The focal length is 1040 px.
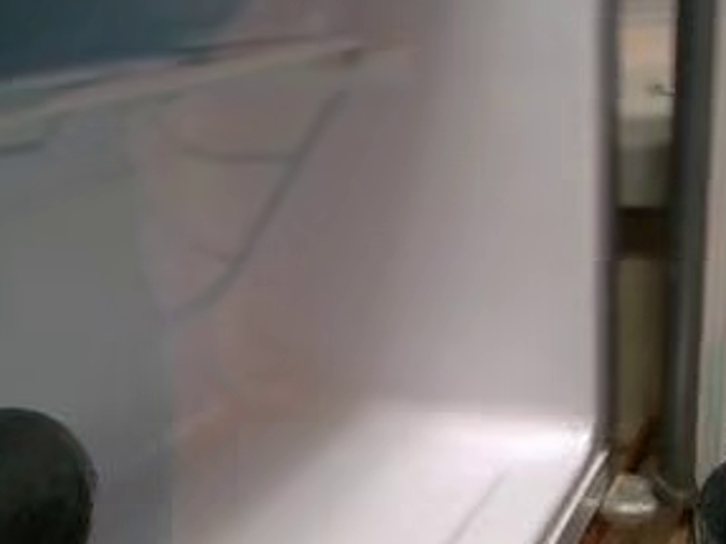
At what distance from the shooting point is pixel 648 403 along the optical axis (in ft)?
1.439

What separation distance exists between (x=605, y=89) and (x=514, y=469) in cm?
16.0

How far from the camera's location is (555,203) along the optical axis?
16.59 inches

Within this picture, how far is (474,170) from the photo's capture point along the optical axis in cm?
43.0

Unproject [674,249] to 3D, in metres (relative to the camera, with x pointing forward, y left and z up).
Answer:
(0.415, -0.122, 0.008)

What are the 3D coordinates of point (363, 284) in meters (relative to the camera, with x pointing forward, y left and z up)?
(0.464, 0.000, -0.006)

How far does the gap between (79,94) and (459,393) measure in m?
0.204

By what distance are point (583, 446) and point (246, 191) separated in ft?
0.610

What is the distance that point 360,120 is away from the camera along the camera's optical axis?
1.456ft

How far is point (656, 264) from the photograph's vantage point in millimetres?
418

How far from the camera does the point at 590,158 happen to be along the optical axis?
16.19 inches

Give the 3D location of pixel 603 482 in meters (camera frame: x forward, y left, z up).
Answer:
(0.436, -0.102, -0.090)

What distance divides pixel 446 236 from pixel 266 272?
89 mm

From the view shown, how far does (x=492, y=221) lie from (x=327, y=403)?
0.389ft

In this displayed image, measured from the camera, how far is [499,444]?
0.452 meters

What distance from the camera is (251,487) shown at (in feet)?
1.462

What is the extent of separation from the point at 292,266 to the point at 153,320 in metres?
0.070

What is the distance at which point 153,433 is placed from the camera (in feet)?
1.441
